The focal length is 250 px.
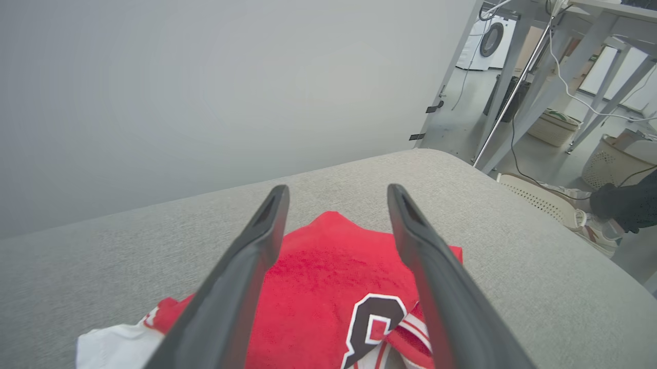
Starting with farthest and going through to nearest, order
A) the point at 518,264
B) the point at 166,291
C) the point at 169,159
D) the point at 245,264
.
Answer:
the point at 169,159, the point at 518,264, the point at 166,291, the point at 245,264

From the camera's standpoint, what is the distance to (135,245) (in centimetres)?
26.0

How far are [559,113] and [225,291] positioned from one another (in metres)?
2.678

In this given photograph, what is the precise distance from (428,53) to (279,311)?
630mm

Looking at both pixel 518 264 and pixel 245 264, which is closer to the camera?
pixel 245 264

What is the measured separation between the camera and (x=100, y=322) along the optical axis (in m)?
0.193

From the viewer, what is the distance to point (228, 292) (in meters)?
0.063

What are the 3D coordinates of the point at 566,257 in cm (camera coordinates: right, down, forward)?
(38.9, 13.3, 39.0)

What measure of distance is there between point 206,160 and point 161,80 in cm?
17.1

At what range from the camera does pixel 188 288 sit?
0.753 ft

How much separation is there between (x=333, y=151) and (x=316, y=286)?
47.4 cm

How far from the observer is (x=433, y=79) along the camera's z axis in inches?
25.71

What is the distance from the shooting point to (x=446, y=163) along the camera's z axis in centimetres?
58.1

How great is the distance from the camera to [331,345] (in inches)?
7.12

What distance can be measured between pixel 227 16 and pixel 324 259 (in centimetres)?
39.5

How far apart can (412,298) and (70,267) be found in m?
0.313

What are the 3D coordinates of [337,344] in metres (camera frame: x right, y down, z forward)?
(0.008, 0.124, 0.182)

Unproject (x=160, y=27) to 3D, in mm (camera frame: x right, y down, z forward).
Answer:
(-246, -220, 361)

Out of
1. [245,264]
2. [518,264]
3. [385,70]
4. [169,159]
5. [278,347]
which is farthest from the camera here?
[385,70]

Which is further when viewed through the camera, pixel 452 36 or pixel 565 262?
pixel 452 36

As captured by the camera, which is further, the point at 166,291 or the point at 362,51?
the point at 362,51

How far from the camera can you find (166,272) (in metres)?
0.239

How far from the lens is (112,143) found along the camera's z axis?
42.8 centimetres
